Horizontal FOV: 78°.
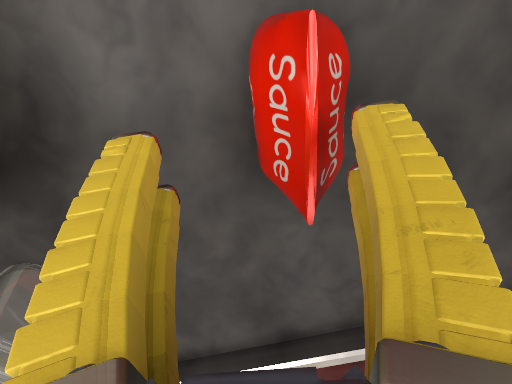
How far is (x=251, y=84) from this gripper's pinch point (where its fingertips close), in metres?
0.052

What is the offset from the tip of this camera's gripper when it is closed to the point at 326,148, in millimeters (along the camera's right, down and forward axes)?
(34, -9, 11)

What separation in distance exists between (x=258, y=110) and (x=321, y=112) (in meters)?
0.041

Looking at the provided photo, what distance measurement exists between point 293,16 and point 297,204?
90mm

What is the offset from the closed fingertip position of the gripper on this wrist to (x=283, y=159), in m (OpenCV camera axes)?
(0.014, -0.004, 0.022)

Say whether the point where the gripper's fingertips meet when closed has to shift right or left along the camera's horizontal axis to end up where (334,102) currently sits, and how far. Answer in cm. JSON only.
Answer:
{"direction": "right", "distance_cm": 3.7}

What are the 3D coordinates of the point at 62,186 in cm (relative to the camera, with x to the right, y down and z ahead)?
(-14.9, -0.4, 24.3)

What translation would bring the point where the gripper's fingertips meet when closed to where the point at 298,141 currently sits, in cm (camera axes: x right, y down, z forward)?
(1.9, -1.1, 0.4)

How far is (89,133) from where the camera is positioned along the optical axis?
22.3 centimetres

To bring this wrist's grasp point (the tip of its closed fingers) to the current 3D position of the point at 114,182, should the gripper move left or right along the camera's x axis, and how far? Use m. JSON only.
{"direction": "left", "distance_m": 0.050}

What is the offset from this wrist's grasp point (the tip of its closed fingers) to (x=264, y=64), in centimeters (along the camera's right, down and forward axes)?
(0.3, -5.0, 1.0)

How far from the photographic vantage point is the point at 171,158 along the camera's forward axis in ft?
0.758

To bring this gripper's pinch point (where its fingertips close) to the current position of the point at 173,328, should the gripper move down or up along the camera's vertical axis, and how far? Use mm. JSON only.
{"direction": "down", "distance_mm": 59}

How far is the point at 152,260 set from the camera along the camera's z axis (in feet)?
0.394

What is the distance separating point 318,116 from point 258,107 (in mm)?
42

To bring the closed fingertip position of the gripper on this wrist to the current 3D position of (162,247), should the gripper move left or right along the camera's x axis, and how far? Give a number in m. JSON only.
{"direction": "left", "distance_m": 0.038}

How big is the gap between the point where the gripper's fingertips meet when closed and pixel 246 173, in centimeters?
9.0

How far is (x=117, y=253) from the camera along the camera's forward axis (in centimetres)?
8.4

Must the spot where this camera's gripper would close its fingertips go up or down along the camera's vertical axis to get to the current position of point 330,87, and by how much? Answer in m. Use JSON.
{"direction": "up", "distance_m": 0.035}

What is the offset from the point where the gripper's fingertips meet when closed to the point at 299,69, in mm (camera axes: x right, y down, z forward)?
(18, -39, -11)
